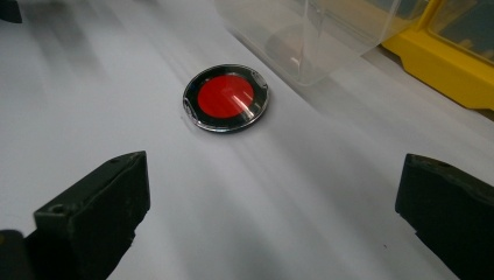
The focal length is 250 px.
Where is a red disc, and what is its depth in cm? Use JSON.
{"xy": [225, 97], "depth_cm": 18.3}
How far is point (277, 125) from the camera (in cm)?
17.5
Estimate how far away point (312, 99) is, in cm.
18.6
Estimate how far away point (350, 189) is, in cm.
14.8
